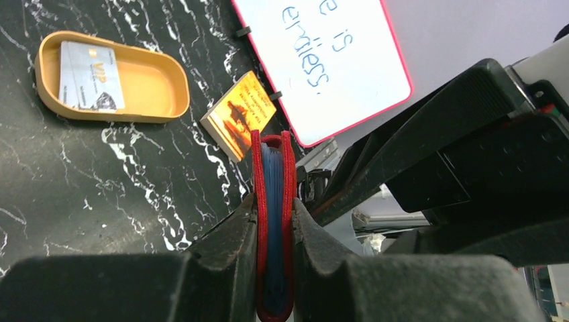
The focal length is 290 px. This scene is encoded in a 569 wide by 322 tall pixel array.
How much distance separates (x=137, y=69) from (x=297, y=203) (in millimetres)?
425

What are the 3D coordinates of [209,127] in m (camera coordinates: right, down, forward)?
(-0.127, -0.066, 0.524)

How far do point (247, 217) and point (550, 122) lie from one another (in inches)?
4.90

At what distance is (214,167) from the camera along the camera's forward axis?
0.534 metres

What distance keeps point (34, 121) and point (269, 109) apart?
41.4 cm

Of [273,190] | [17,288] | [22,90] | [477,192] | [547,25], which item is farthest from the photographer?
[547,25]

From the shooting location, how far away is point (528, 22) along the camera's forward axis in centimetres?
53.4

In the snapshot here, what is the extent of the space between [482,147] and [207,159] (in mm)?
449

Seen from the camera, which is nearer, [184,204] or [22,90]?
[22,90]

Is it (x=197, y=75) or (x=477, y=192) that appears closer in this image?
(x=477, y=192)

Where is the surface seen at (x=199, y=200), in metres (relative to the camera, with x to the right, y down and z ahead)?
(-0.137, 0.064, 0.497)

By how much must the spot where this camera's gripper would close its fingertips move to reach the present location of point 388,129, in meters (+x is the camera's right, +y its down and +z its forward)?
(0.065, -0.037, 0.017)

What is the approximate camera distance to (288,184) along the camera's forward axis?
116 millimetres

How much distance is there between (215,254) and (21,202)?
372 millimetres

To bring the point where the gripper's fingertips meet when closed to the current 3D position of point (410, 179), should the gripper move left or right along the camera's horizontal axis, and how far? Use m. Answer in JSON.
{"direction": "right", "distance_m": 0.084}

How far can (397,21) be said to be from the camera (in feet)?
2.121

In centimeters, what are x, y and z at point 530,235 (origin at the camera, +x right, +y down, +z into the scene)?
(10.7, 3.0, 12.2)

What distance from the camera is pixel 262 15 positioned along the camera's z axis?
62.4cm

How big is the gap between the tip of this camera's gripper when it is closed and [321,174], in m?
0.425

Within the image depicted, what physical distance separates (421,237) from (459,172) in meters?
0.043

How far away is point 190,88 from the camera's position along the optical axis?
521 mm

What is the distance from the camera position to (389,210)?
2.822 feet

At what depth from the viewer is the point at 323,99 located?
676mm

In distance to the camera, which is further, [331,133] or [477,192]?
[331,133]

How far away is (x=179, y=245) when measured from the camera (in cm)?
45.7

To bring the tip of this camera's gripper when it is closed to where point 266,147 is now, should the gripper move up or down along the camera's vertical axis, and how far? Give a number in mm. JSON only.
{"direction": "up", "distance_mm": 25}

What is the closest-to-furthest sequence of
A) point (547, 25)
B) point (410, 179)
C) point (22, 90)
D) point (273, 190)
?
point (273, 190)
point (410, 179)
point (22, 90)
point (547, 25)
